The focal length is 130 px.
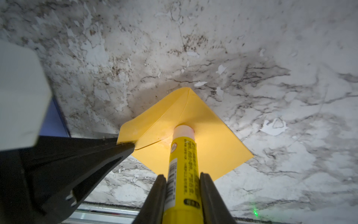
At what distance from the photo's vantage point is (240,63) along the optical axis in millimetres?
110

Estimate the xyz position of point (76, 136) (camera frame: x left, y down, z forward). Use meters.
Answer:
(0.129, 0.029, 0.156)

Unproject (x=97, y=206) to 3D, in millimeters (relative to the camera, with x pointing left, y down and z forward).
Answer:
(139, 150, 211)

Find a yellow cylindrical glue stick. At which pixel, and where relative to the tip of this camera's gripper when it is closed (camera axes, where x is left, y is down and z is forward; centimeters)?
(182,153), offset (-0.2, -2.2, -0.4)

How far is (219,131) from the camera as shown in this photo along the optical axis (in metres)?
0.13

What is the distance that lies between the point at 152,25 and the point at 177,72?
0.136 ft

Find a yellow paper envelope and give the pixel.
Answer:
[148,124]

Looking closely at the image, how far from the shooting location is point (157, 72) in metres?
0.12

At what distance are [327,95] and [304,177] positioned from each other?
0.10 m

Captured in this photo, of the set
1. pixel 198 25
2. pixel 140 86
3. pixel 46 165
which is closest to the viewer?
pixel 46 165

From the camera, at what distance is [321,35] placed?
9.8 centimetres

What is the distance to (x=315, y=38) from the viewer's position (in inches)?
3.91

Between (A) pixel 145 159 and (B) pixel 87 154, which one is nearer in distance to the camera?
(B) pixel 87 154

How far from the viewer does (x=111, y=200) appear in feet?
0.67

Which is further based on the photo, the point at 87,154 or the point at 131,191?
the point at 131,191

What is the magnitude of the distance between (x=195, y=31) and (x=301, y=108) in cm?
12.3

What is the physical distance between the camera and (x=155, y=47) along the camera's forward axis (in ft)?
0.36

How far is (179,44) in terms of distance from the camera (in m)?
0.11
